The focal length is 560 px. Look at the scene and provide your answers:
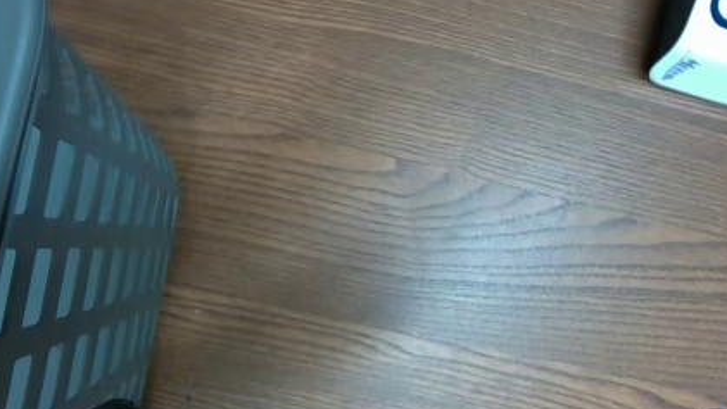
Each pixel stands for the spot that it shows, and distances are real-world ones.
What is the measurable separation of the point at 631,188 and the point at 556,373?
0.494 ft

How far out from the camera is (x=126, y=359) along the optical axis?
0.31 meters

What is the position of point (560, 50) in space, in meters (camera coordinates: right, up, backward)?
(0.150, 0.117, -0.419)

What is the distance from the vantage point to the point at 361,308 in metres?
0.40

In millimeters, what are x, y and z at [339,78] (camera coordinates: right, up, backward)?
(-16, 91, -417)

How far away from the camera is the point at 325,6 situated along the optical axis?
1.385ft

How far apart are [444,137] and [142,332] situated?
239mm

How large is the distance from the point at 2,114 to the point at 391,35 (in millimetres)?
313

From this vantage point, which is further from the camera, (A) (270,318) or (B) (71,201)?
(A) (270,318)

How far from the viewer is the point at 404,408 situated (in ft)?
1.29

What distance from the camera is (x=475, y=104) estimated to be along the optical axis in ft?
1.36

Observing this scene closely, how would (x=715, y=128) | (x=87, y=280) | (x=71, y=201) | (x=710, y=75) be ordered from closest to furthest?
1. (x=71, y=201)
2. (x=87, y=280)
3. (x=710, y=75)
4. (x=715, y=128)

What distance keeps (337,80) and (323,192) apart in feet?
0.27

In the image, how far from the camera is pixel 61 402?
0.23m

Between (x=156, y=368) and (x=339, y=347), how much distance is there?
0.416 ft

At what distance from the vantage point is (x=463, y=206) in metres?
0.41

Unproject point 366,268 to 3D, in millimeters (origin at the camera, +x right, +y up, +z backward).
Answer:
(3, -46, -404)

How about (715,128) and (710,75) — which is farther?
(715,128)

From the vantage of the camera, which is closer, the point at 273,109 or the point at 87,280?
the point at 87,280

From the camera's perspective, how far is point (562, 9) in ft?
1.39

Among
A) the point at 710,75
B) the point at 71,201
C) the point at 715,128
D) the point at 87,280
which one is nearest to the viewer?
the point at 71,201

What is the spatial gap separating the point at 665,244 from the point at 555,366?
12.7 centimetres

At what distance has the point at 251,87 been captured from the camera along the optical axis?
0.42 m
